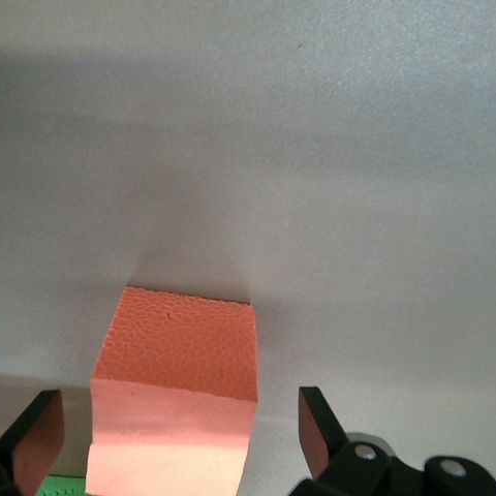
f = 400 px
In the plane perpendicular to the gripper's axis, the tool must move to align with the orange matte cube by 0.0cm left and 1.8cm up.
